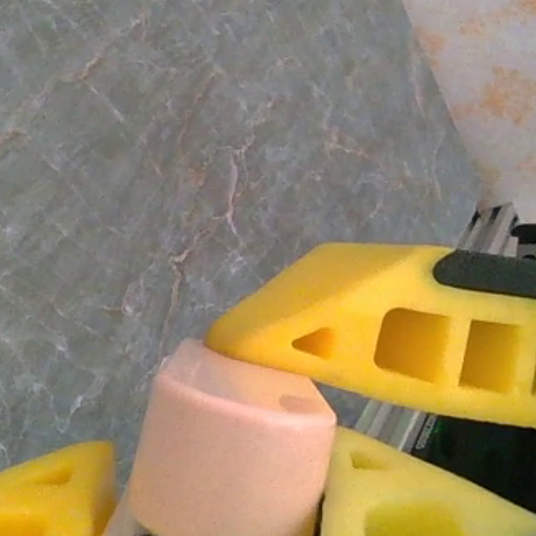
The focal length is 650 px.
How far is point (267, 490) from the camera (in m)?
0.070
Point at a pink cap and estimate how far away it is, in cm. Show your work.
Location: (237, 434)
Opposite edges: (142, 433), (324, 479)
Apparent span = sqrt((324 - 142)^2 + (479 - 433)^2) = 188 px
Actual span ≈ 2.1 cm
Depth = focal length * actual span / apparent span = 650 * 2.1 / 188 = 7.3 cm
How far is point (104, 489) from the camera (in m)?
0.075
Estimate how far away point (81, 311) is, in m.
0.246
